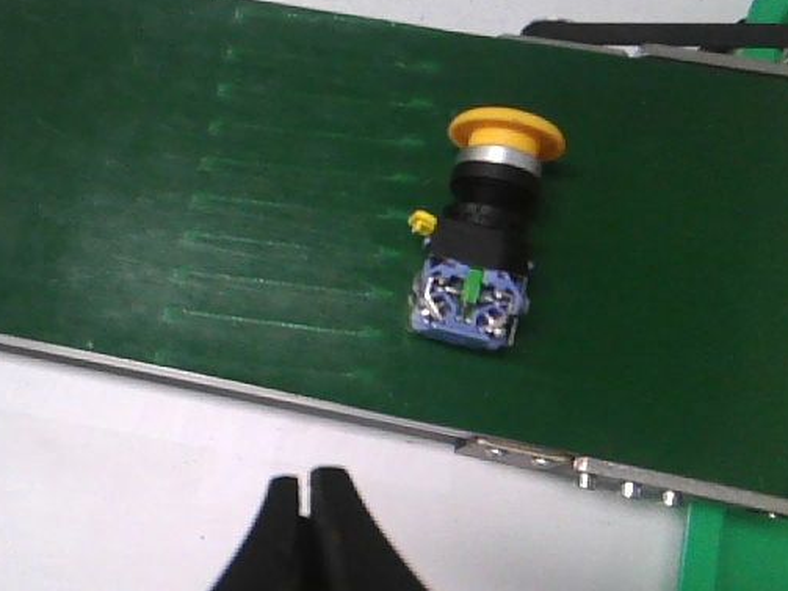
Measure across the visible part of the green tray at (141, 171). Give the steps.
Actual span ≈ 14.2 cm
Opposite edges: (283, 389), (340, 15)
Apparent span = √((340 - 283)² + (389 - 15)²) = 378 px
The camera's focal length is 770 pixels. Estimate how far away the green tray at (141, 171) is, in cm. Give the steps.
Depth = focal length · actual span / apparent span = 770 · 14.2 / 378 = 28.9 cm
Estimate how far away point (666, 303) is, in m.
0.266
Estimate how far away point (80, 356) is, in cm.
28.1
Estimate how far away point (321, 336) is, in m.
0.271
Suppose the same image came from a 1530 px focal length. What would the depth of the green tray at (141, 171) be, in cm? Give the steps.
Depth = focal length · actual span / apparent span = 1530 · 14.2 / 378 = 57.5 cm
